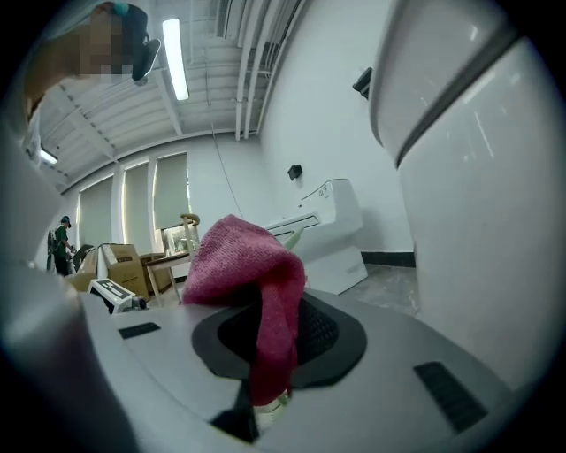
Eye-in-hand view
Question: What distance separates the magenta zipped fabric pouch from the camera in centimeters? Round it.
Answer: Can't see any magenta zipped fabric pouch.

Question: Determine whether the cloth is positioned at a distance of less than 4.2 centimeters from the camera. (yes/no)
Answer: No.

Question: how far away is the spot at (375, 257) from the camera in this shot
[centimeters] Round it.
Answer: Roughly 81 centimeters.

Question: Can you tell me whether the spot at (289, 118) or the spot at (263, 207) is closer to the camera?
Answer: The spot at (289, 118).

